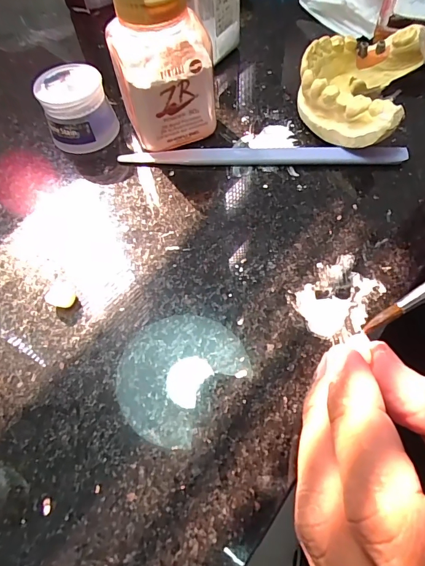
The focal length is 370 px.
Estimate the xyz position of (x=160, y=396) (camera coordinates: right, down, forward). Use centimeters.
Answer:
(-1.8, 3.9, 12.9)

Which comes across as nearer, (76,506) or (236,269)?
(76,506)

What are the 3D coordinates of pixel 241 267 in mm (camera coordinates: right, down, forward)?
(12, -6, 154)

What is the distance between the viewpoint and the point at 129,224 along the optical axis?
0.557 feet

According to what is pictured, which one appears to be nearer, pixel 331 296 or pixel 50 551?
pixel 50 551

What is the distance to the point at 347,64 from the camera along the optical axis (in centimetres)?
19.3

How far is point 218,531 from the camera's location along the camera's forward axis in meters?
0.108

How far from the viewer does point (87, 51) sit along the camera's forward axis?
30.1 centimetres

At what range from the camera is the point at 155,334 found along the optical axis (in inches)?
5.55

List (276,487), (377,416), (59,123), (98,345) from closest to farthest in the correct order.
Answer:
(377,416) < (276,487) < (98,345) < (59,123)

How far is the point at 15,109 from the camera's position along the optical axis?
1.582ft

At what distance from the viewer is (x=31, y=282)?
156 millimetres

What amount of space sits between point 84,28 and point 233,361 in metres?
0.283

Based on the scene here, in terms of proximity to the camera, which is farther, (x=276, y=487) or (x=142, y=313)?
(x=142, y=313)

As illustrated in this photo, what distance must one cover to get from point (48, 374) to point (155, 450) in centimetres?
4.9

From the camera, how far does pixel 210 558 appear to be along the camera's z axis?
10.5cm

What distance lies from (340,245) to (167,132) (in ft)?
0.324

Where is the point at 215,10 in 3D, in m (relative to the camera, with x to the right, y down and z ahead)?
(0.002, -0.149, 0.203)

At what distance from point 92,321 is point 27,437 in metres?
0.045

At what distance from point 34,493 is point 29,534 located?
0.036 ft

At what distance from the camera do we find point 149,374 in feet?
0.438

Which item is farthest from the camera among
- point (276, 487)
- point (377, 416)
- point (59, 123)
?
point (59, 123)

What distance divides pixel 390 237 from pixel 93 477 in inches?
5.70
